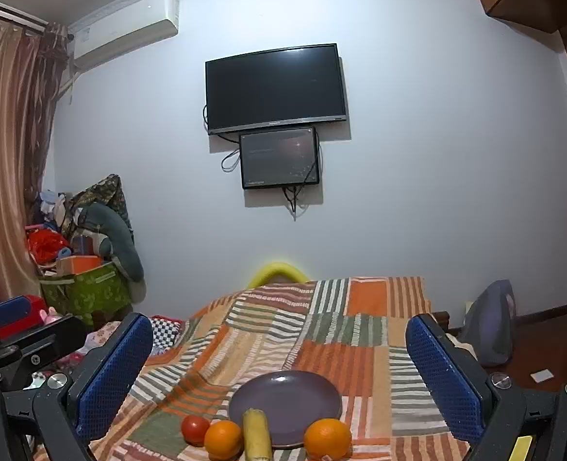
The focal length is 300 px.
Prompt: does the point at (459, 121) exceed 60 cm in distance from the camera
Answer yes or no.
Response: Yes

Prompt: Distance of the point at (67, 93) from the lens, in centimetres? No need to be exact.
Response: ~168 cm

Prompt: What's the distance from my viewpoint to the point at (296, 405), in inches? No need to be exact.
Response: ~18 in

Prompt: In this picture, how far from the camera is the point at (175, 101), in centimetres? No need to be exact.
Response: ~157 cm

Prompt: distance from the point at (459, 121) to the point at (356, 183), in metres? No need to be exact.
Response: ~0.71 m

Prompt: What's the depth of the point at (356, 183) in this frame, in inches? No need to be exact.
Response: ~59 in

